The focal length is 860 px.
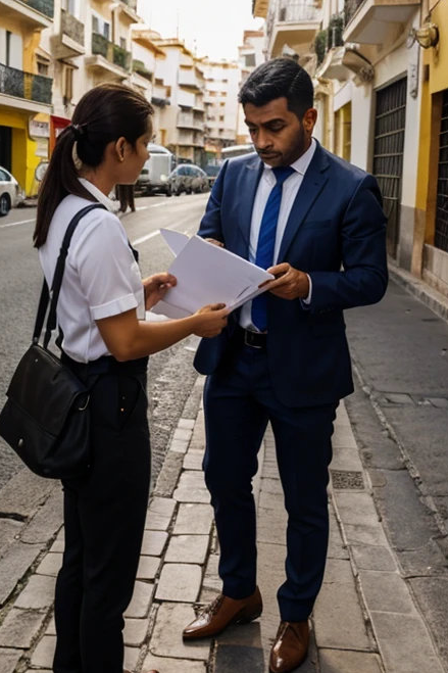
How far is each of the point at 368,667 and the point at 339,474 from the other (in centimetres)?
196

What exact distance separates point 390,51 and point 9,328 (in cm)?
1078

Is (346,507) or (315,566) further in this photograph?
(346,507)

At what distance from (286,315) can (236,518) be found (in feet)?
2.52

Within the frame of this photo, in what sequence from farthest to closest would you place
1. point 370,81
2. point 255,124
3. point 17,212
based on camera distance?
point 17,212 > point 370,81 > point 255,124

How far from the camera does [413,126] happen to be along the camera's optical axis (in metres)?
13.8

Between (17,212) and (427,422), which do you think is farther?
(17,212)

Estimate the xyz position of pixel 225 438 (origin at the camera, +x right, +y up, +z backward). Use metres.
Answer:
(0.00, -0.36, -3.00)

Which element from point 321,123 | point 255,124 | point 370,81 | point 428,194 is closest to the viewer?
point 255,124

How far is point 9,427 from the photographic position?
2.40 metres

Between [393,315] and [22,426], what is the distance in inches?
326

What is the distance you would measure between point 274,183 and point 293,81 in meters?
0.35

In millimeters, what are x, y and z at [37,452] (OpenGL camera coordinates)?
(-495, -309, -2264)

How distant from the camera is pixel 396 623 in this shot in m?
3.17

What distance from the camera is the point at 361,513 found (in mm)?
4238

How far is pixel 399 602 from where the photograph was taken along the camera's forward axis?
3.35 m

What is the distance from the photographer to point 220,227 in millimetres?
3105

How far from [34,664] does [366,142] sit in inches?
670

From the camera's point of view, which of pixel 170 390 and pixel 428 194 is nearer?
pixel 170 390

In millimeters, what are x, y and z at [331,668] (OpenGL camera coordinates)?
(356, -1103, -2860)

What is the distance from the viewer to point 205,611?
3096 millimetres

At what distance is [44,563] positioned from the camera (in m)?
3.54

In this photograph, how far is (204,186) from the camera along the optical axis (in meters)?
50.6
